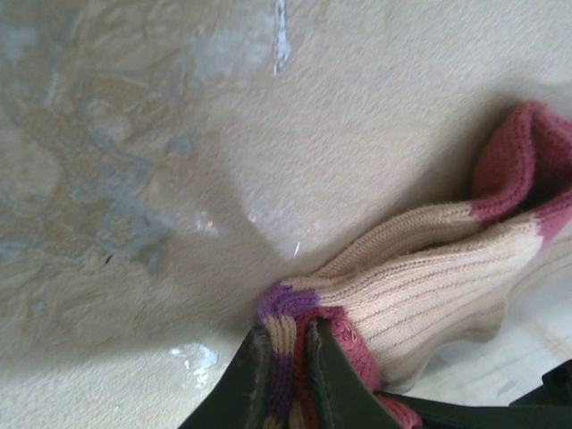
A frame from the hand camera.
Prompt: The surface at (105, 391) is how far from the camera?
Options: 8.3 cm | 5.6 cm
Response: 8.3 cm

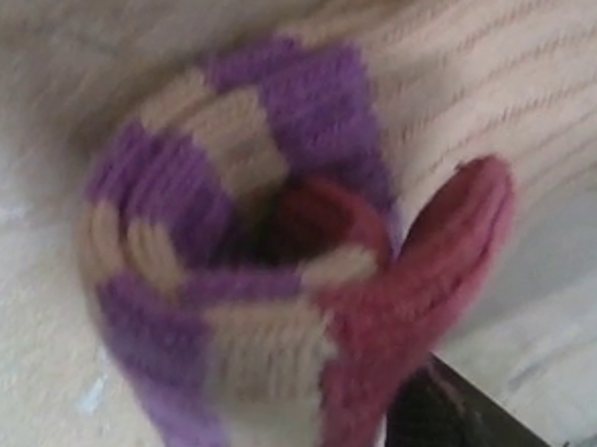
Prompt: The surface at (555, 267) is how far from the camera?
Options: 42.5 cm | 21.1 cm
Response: 21.1 cm

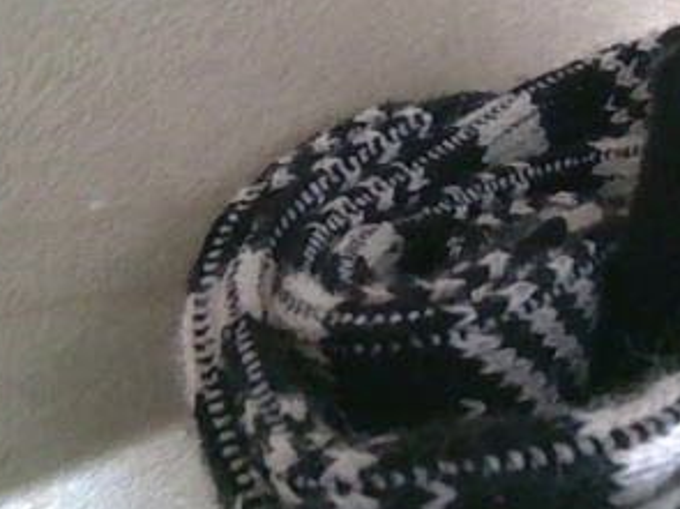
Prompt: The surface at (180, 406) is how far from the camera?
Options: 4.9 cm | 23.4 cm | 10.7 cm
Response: 10.7 cm

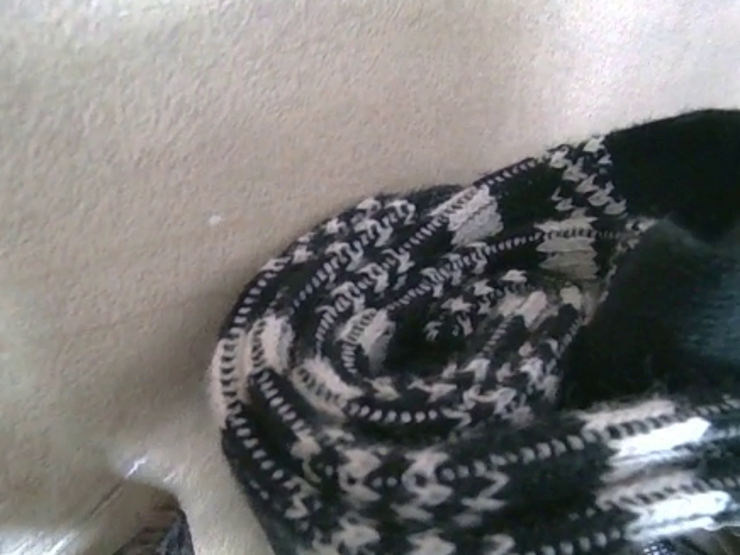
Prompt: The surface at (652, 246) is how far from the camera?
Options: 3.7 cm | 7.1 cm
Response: 7.1 cm

